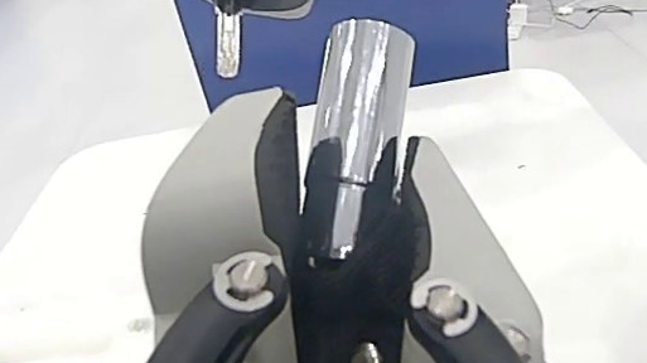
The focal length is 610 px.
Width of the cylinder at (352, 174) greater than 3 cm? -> no
